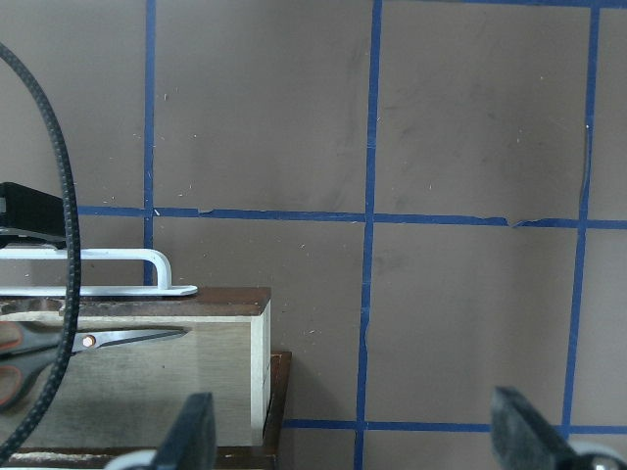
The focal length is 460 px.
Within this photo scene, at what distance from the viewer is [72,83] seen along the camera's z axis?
49.1 cm

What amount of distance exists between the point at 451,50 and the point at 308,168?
0.200 m

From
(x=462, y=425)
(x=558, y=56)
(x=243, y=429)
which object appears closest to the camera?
(x=243, y=429)

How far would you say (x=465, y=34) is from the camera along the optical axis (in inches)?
19.26

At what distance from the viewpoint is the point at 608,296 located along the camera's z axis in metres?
0.513

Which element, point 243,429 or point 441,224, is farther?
point 441,224

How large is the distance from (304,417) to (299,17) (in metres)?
0.445

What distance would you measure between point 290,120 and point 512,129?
24.4 centimetres

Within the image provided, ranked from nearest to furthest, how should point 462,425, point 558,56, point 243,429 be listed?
point 243,429
point 558,56
point 462,425

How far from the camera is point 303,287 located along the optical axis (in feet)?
1.677

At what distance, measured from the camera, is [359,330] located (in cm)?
51.5

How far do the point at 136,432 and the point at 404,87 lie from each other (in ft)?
1.366

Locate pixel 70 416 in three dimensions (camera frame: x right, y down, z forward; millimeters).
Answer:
(-188, 138, 348)

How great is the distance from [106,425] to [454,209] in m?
0.393

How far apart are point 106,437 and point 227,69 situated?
0.370m

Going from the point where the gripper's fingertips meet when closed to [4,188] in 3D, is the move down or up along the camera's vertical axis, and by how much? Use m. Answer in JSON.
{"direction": "up", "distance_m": 0.087}

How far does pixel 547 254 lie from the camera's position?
0.509 metres

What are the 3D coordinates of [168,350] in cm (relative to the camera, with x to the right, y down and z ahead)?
(-11.2, 8.7, 34.7)

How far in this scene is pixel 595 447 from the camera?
528 mm

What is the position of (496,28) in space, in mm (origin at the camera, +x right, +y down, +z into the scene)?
(196, -224, 489)

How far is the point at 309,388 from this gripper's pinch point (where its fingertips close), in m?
0.379

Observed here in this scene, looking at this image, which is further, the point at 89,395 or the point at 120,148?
the point at 120,148

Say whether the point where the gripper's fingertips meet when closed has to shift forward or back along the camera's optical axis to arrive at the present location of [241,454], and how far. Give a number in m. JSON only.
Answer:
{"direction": "forward", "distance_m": 0.150}

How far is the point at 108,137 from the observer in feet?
1.629

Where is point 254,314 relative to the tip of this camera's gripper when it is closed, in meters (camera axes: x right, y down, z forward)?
(-0.058, 0.001, 0.181)

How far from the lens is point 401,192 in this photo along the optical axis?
0.503m
